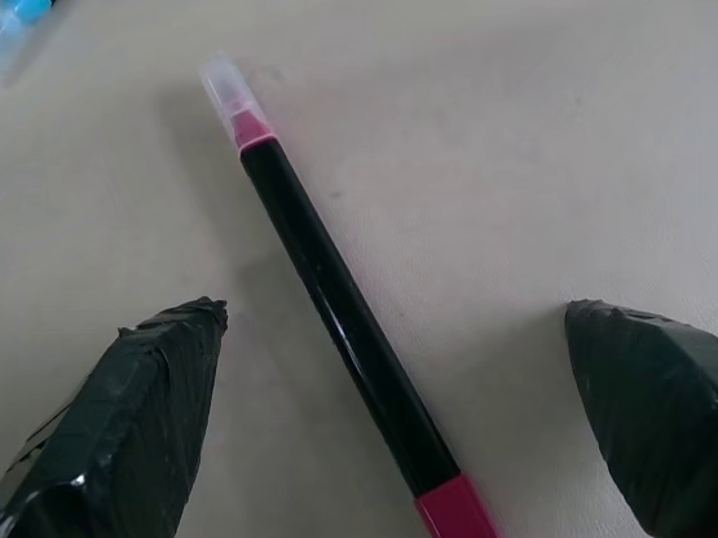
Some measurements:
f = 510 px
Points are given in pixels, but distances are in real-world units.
[request] What distance separates the point at (246, 514) from the point at (13, 340)? Tell me briefly.
[reply] Just about 0.061 metres.
[request] Checking: how far is the point at (428, 285) from my camera right now? Tell me briefly.
[reply] 0.105 metres or so.
[request] Is the point at (246, 514) nearer the camera than the point at (7, 65), or is it the reverse? Tell me briefly.
[reply] Going with the point at (246, 514).
[request] Find the depth of the point at (485, 132). Answer in a sentence.
[reply] I'd estimate 0.121 metres.
[request] Given 0.08 metres, is the point at (88, 238) nearer the camera than that? True or false?
[reply] False
